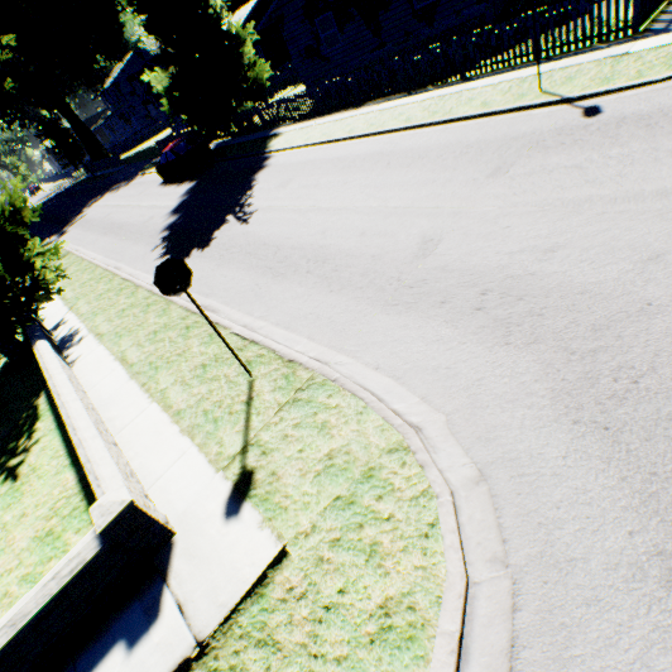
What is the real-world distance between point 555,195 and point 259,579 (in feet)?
23.9

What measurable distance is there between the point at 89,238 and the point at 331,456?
22.7 m

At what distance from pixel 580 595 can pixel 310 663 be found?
2.22m

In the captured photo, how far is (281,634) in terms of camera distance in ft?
12.0

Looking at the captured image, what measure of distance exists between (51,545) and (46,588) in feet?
6.55

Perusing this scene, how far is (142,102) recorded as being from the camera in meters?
60.4

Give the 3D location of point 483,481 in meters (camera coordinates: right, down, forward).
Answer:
(1.43, 1.42, 4.06)

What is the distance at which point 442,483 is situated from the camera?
412cm

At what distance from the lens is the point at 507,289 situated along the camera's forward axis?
587 centimetres

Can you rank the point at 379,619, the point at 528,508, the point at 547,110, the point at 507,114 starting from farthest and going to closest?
the point at 507,114
the point at 547,110
the point at 528,508
the point at 379,619

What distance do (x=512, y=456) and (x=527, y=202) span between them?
4985mm

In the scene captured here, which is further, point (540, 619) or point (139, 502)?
point (139, 502)

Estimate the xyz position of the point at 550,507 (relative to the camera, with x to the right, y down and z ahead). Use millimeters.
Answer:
(1874, 1501, 3693)

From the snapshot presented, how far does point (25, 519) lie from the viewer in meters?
6.36

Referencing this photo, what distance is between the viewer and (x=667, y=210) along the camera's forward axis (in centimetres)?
578

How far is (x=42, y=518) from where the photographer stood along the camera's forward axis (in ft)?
20.4

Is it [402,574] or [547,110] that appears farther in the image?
[547,110]

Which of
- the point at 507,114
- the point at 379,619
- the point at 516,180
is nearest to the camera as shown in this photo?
the point at 379,619

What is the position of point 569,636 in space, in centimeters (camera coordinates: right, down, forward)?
(167, 216, 305)

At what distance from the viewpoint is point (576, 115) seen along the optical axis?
8962 millimetres

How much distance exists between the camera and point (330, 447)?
195 inches

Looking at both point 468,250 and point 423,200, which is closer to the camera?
point 468,250

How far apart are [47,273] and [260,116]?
16.7m
